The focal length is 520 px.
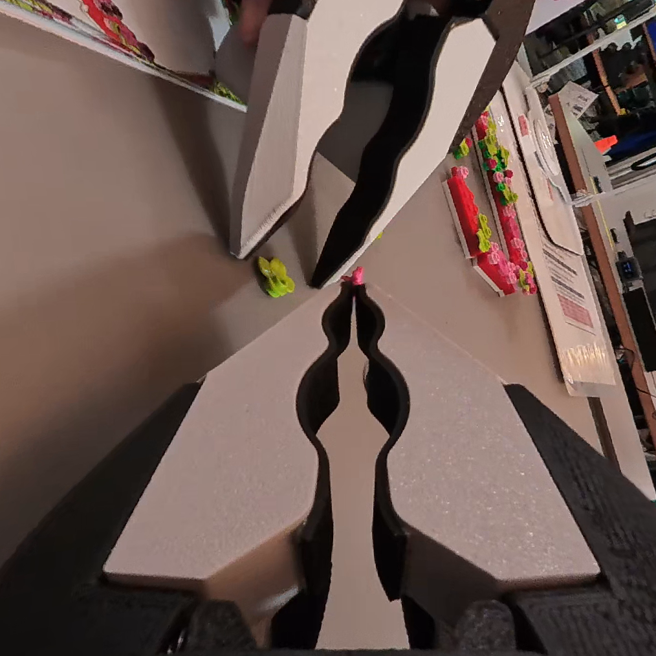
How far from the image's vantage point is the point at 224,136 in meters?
0.17

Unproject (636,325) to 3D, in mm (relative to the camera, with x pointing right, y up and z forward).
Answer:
(955, 12, 1553)

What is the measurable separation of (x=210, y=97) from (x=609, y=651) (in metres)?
0.17

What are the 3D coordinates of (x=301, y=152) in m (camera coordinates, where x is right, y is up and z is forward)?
(-0.007, 0.048, 0.143)

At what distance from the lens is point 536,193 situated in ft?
1.56

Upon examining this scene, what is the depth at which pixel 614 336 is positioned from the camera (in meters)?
1.62

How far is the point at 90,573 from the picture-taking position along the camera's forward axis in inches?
2.62

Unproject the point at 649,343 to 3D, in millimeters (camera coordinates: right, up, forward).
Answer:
(978, -43, 1528)

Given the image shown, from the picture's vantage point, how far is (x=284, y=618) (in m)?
0.14

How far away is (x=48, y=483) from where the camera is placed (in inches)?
4.09

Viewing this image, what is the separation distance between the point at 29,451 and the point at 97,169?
69 mm

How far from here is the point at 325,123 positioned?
0.14 m

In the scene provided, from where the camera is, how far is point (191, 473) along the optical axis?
0.261 feet

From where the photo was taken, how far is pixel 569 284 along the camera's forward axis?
1.651ft
